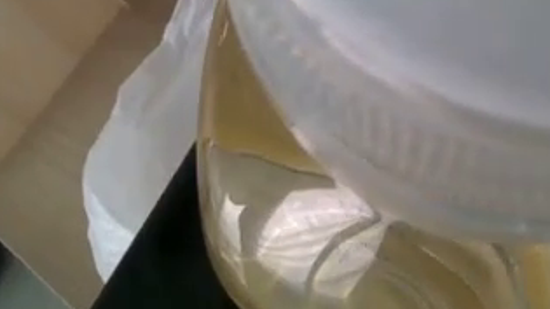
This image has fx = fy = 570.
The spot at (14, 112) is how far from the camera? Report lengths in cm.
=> I'd estimate 77.9cm.
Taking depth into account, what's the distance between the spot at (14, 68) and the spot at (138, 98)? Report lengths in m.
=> Roughly 0.265m in a straight line.
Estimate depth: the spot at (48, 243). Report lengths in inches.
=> Close to 25.0in.
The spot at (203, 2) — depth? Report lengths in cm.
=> 54.5cm.
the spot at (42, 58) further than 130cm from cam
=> No.
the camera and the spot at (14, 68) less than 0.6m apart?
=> No.
